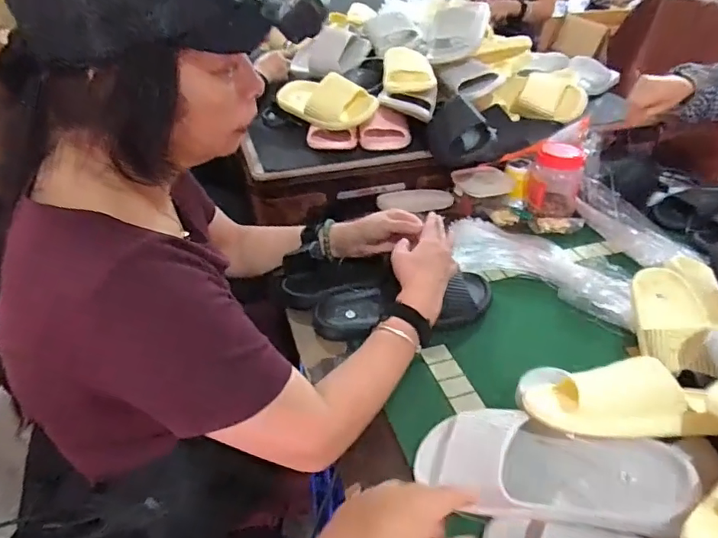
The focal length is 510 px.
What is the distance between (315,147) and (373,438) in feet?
2.038

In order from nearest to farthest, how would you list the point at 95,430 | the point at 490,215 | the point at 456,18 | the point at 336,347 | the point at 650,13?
the point at 95,430, the point at 336,347, the point at 490,215, the point at 456,18, the point at 650,13

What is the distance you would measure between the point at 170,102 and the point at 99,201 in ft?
0.386

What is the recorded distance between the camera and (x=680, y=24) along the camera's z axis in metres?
1.445

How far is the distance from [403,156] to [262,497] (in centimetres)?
66.4

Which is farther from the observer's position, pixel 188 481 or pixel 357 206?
pixel 357 206

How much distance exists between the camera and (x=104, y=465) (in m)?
0.633

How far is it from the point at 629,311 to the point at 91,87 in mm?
714

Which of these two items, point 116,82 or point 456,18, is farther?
point 456,18

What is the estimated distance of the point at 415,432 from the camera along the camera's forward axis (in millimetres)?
628

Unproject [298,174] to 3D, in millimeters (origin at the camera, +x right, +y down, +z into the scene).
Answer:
(-116, -181, 979)

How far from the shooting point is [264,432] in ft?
1.715

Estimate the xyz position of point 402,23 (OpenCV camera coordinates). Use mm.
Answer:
(93, -528, 1099)

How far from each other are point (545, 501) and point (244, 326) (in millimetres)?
338

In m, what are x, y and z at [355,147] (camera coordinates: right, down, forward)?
(-0.007, -0.241, 1.018)

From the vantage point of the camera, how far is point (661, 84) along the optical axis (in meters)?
0.935

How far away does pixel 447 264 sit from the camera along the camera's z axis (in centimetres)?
69.5

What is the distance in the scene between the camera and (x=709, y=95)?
1009 millimetres

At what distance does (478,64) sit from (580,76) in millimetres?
266

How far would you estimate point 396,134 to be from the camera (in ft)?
3.337

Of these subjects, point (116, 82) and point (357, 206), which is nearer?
point (116, 82)

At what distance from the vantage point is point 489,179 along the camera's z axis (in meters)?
0.996

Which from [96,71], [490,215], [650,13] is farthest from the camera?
[650,13]
